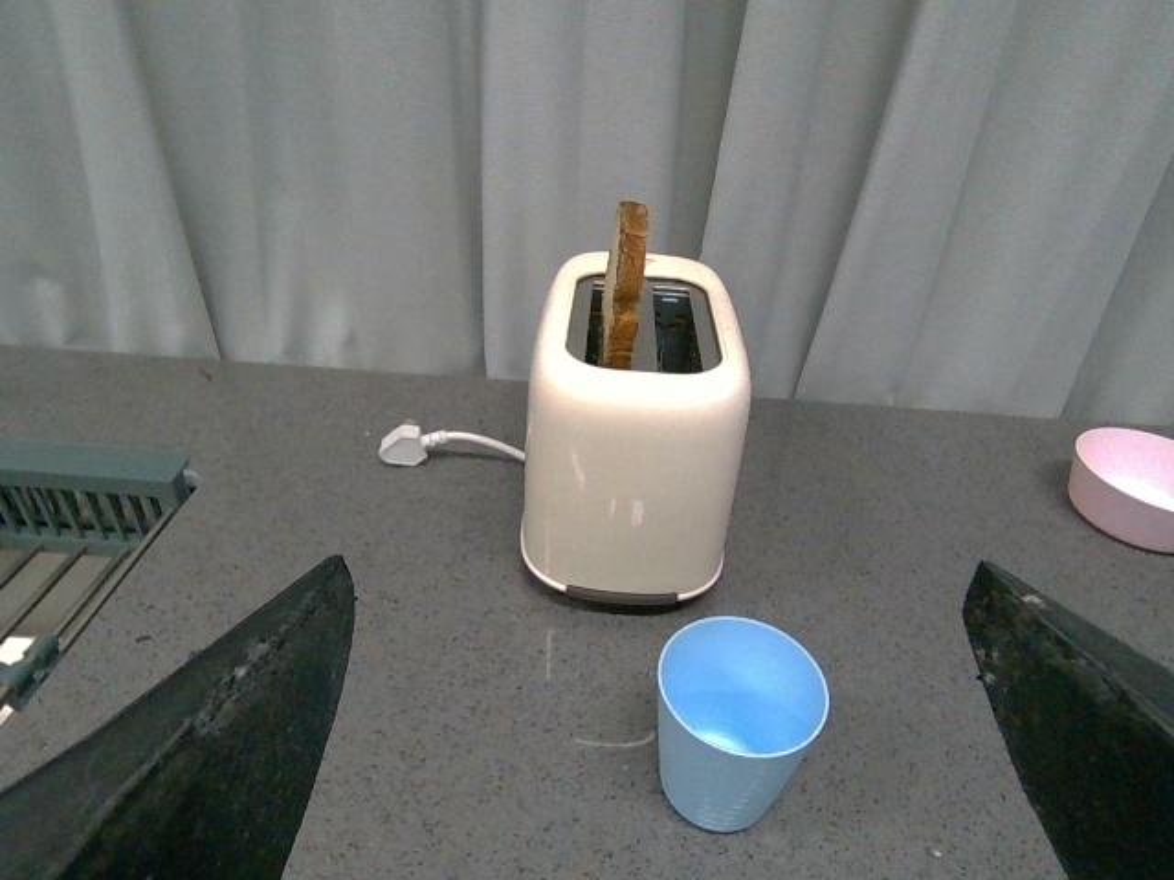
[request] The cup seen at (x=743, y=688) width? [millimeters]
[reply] 74 millimeters.
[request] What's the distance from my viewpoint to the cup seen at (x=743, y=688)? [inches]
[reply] 15.0 inches.
